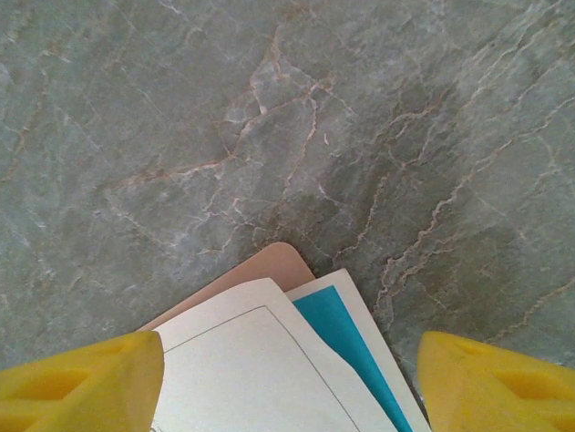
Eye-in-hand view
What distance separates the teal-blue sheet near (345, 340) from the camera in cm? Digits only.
11.1
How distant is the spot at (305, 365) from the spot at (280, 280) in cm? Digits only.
3.0
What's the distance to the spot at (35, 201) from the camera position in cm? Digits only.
13.5
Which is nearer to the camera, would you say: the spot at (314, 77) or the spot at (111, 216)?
spot at (314, 77)
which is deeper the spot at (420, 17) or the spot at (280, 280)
spot at (280, 280)
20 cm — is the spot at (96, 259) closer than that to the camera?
yes
